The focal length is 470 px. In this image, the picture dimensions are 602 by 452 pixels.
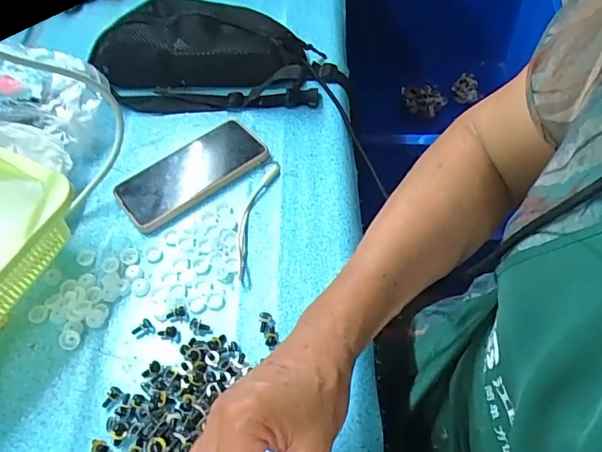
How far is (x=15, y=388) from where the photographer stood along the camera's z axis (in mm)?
404

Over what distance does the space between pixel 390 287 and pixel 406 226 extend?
0.047 metres

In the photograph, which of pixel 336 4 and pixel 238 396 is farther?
pixel 336 4

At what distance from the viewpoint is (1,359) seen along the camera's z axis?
419mm

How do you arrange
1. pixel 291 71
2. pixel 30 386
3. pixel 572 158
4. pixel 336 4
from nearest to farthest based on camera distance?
pixel 572 158 < pixel 30 386 < pixel 291 71 < pixel 336 4

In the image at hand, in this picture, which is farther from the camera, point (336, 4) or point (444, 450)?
point (336, 4)

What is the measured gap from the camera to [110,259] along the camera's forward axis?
467mm

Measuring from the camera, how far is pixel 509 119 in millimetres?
335

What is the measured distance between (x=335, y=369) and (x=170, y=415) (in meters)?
0.170

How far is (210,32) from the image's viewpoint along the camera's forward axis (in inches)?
21.35

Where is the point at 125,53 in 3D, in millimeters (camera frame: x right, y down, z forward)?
(-217, -214, 584)

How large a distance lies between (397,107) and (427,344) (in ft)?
2.673

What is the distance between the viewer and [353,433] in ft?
1.182

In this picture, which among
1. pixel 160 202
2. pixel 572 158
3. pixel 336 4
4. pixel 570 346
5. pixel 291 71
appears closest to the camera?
pixel 570 346

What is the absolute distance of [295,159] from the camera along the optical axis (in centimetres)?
52.0

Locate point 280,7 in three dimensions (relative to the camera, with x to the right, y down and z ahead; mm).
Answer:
(-28, -294, 631)

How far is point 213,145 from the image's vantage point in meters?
0.530

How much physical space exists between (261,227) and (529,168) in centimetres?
25.1

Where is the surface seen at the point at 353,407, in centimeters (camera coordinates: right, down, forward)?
(4.1, 14.2, 37.1)

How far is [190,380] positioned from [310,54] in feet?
1.334

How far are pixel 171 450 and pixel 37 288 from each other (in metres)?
0.214

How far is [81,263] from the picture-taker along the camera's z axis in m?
0.467

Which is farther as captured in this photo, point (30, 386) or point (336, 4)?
point (336, 4)
